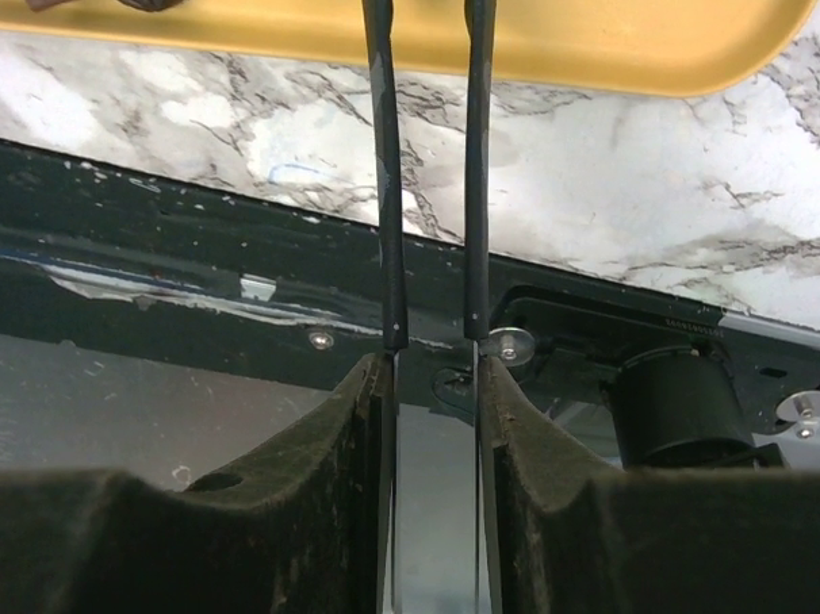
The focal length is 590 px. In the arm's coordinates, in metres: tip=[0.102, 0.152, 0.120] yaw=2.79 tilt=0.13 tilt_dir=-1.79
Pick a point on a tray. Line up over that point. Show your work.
Tray: pixel (643, 29)
Going straight down, the gripper lands at: (449, 149)
Error right in the picture: about 0.066 m
Error up in the picture: about 0.048 m
Picture right, in the arm's axes = (cos(yaw), sin(yaw)) = (cos(2.79), sin(2.79)) = (-0.939, 0.344)
Picture up, in the arm's axes = (-sin(yaw), cos(yaw)) = (-0.344, -0.939)
Move = error right * picture right + error up * picture up = 0.066 * (-0.939, 0.344) + 0.048 * (-0.344, -0.939) = (-0.078, -0.022) m
Target = tip + move = (0.102, 0.152) + (-0.078, -0.022) = (0.024, 0.130) m
Length of the move = sqrt((-0.078)^2 + (-0.022)^2) = 0.081 m
Already lined up (within 0.02 m)? 0.081 >= 0.02, so no
